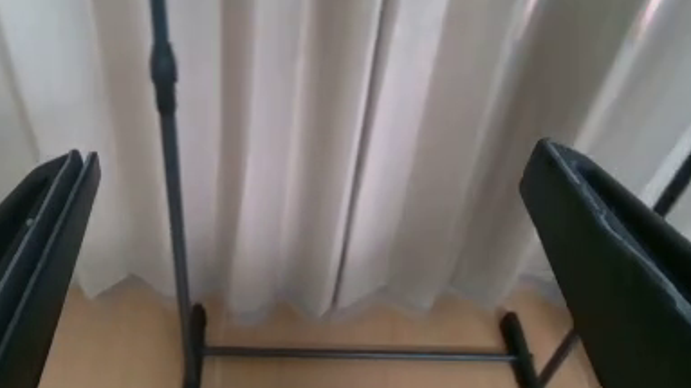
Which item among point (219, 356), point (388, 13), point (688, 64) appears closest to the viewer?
point (388, 13)

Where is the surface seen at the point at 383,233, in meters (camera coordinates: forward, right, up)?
(1.349, 0.078, -0.086)

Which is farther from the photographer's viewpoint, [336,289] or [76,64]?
[336,289]

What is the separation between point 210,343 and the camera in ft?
4.442

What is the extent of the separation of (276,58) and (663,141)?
761mm

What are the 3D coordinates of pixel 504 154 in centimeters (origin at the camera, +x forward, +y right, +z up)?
(124.6, 31.2, 8.2)

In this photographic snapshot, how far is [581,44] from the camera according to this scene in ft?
3.419

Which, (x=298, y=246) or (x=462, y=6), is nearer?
(x=462, y=6)

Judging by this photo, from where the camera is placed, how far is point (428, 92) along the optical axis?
110.8 cm

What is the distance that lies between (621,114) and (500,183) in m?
0.255

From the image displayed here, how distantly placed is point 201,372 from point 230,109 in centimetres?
62.2

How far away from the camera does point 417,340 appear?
4.730 feet

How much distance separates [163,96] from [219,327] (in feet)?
2.660

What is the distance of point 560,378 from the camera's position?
1.423 m

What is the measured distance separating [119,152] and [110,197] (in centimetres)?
14.3

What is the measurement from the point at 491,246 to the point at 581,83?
0.460 meters

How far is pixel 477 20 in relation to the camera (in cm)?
98.9

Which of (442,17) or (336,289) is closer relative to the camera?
(442,17)

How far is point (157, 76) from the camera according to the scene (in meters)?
0.686

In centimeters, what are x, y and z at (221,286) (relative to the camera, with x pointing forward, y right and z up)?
(141.6, -30.5, -22.2)

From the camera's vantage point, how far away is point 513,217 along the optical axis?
1.336 metres

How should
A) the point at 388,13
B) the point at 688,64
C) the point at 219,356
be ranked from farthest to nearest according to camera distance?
the point at 219,356
the point at 688,64
the point at 388,13

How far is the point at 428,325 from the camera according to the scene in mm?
1476
